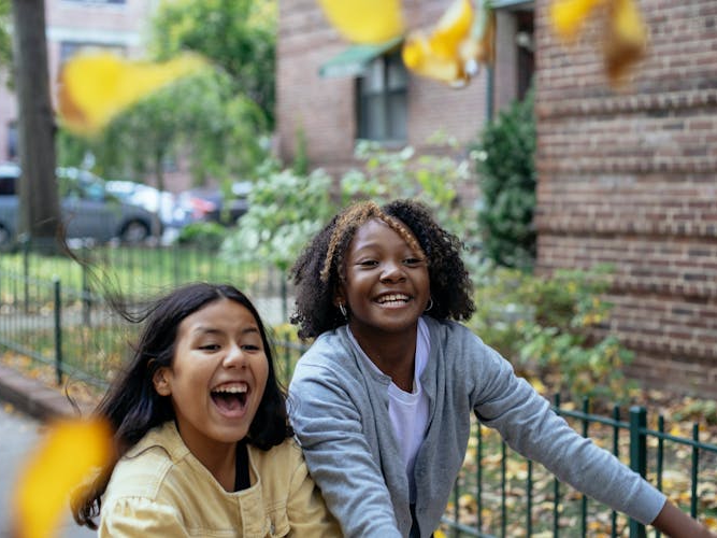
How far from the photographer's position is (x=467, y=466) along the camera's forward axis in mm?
5626

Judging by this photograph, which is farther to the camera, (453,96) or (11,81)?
(11,81)

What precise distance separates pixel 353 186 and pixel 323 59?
7704mm

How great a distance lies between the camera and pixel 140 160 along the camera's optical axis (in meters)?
19.4

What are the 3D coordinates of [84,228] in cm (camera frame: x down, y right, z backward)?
(-79, -539, -1994)

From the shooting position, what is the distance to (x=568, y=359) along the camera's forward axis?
647cm

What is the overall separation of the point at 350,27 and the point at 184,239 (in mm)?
4323

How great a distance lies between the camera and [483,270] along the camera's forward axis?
25.9 ft

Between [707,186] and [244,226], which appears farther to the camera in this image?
[244,226]

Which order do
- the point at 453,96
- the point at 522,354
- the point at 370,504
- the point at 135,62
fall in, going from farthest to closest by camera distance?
1. the point at 135,62
2. the point at 453,96
3. the point at 522,354
4. the point at 370,504

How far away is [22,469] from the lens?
5842mm

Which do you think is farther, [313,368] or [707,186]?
[707,186]

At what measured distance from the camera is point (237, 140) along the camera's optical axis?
787 inches

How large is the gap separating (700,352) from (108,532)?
566 cm

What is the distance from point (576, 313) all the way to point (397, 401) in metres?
4.80

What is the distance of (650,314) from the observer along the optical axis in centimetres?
724

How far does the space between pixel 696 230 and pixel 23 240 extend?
8.34m

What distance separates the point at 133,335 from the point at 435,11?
460 inches

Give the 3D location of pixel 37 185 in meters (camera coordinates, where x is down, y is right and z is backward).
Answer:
(-1.23, -4.76, -15.04)

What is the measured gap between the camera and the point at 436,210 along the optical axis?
9.24m

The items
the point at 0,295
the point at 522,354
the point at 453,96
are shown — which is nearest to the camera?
the point at 522,354

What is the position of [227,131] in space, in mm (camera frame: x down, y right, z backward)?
(-2663, -2547, -19670)

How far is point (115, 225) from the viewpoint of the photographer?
22311 mm
